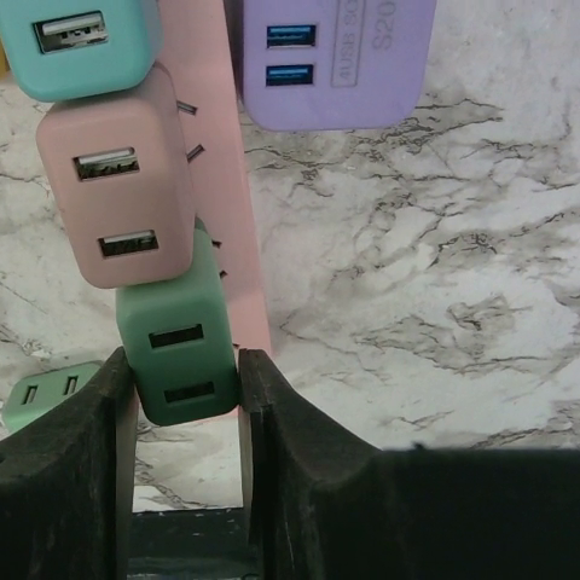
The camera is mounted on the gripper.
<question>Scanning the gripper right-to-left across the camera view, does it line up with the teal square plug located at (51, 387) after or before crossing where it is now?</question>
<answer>after</answer>
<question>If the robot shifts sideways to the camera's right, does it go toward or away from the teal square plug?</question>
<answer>away from</answer>
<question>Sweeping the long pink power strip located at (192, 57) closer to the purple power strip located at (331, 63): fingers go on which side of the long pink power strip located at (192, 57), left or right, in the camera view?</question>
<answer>left</answer>
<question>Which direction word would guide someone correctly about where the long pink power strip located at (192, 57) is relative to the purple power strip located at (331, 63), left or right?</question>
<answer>left</answer>
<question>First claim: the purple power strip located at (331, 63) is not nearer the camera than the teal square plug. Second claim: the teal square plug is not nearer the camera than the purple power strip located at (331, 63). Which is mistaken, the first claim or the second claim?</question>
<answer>the first claim</answer>
